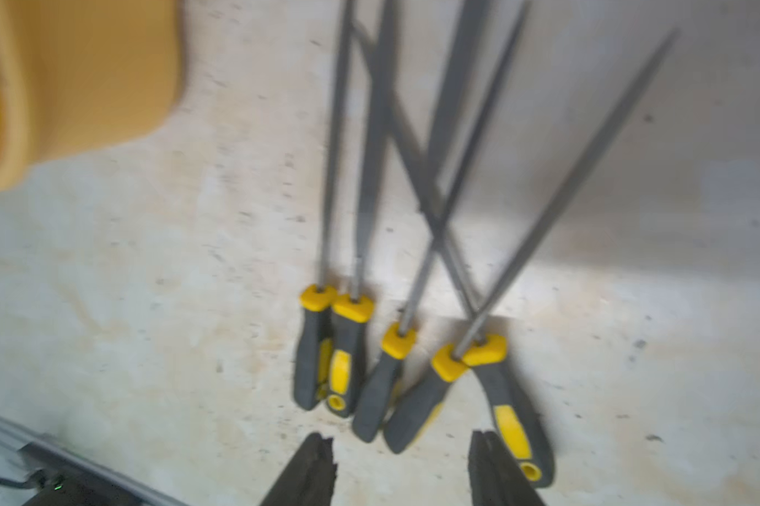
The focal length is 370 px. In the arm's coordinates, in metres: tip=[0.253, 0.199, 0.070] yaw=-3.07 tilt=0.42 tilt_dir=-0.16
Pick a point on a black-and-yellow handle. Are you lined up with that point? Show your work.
Black-and-yellow handle: pixel (515, 418)
Where the gripper would land: (466, 308)
Offset right in the picture: about 0.024 m
Offset up in the picture: about -0.033 m
Picture right, in the arm's axes = (cos(yaw), sin(yaw)) = (cos(-3.07), sin(-3.07)) = (-0.997, -0.072)
Picture up, in the arm's axes = (-sin(yaw), cos(yaw)) = (0.072, -0.997)
Move = offset right * picture right + offset up * picture up = 0.024 * (-0.997, -0.072) + (-0.033) * (0.072, -0.997) = (-0.026, 0.031) m
New position = tip + move = (0.253, 0.199) + (-0.026, 0.031) = (0.227, 0.230) m
Distance to move = sqrt((-0.026)^2 + 0.031^2) = 0.040 m
Lined up (within 0.02 m)? 0.040 >= 0.02, so no
